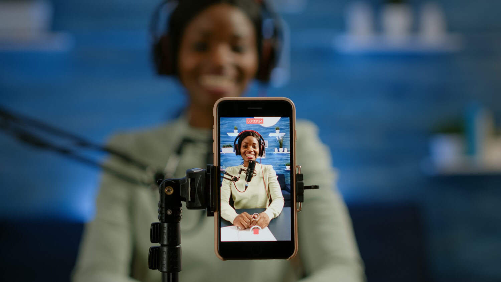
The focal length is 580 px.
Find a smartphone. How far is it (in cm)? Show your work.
Position in the image: (255, 178)
Edges: (254, 99), (255, 258)
Size in pixels = sqrt((255 - 254)^2 + (258 - 99)^2) = 159 px
True size ≈ 14.2 cm
Depth = focal length * true size / size in pixels = 580 * 14.2 / 159 = 51.8 cm
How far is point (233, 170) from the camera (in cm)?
52.0
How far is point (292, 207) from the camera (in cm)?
51.7
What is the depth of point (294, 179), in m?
0.518
